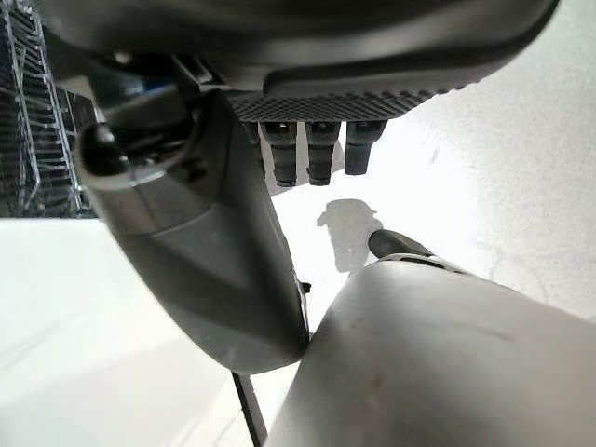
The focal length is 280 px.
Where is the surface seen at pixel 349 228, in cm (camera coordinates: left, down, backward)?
(-12.1, -1.2, -64.6)

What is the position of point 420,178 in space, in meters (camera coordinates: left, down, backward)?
(-0.267, -0.120, -0.610)

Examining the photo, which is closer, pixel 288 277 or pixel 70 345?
pixel 288 277

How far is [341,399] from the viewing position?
0.208 ft

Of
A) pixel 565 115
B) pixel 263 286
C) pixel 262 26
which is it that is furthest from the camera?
pixel 565 115

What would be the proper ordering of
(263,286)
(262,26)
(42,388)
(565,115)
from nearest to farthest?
(262,26) < (263,286) < (42,388) < (565,115)

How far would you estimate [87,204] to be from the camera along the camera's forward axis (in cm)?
51.6

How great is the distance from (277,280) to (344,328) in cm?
3.2

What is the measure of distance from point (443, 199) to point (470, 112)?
0.19m

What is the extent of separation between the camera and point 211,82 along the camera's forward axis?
0.06m

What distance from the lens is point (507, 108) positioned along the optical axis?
1.883ft

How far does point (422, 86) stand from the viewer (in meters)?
0.06

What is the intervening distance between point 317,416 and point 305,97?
0.07 metres

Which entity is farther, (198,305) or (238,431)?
(238,431)

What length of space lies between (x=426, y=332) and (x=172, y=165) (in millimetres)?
71

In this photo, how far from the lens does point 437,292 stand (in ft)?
0.31

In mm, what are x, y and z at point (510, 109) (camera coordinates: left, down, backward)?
(-434, -253, -572)

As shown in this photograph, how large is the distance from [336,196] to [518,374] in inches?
23.96

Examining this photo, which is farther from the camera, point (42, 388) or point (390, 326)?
point (42, 388)

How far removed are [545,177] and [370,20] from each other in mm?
703

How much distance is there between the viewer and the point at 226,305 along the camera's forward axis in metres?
0.06

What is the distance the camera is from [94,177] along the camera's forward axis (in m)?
0.05

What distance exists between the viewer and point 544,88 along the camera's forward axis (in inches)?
21.91
